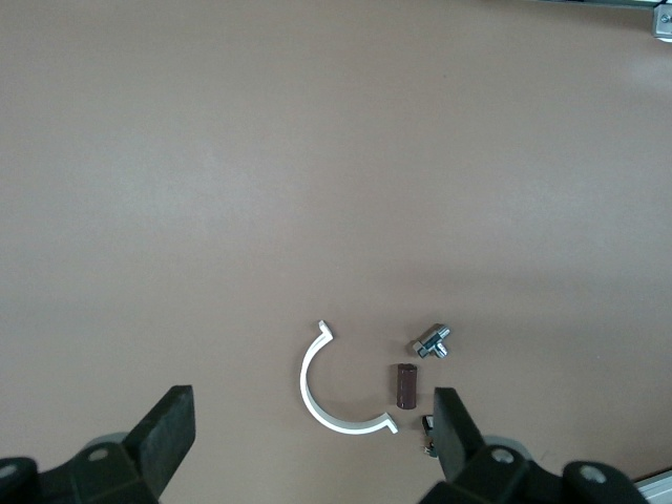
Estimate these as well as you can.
[request] Point to a small brown block, then give the depth in cm.
[reply] 406,385, 59.6 cm
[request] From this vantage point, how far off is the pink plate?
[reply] I can't tell, because I don't see any pink plate.
[request] Compute the norm of the vector from the spot at pixel 126,203 to the spot at pixel 133,84.
[reply] Roughly 16.9 cm.
[request] Find the depth of the spot at pixel 206,339.
[reply] Roughly 60.7 cm.
[request] Is there a little metal fitting in view? (Y/N)
[reply] Y.
[request] Is distance camera to the white curved clip smaller than 90 cm? (Y/N)
[reply] Y.
